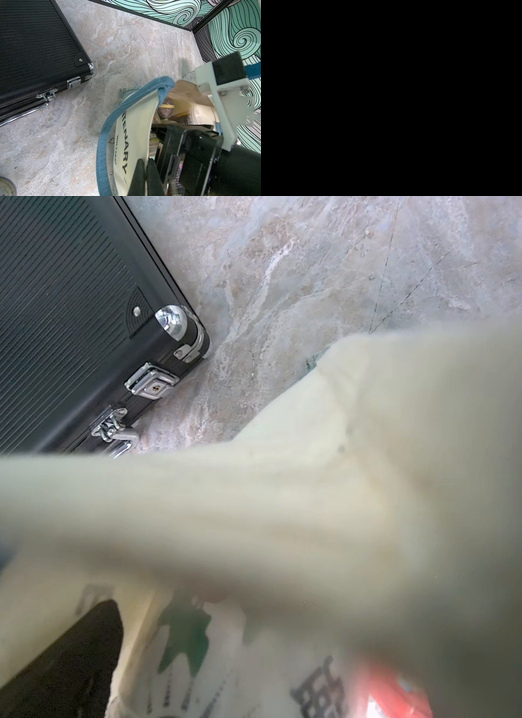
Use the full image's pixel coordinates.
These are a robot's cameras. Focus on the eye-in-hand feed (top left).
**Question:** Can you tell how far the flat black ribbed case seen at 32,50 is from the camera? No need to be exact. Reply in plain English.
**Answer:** It's 8 in away.

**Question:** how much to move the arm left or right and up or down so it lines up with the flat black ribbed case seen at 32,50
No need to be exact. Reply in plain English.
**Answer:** Shift 8 in to the left and 3 in up.

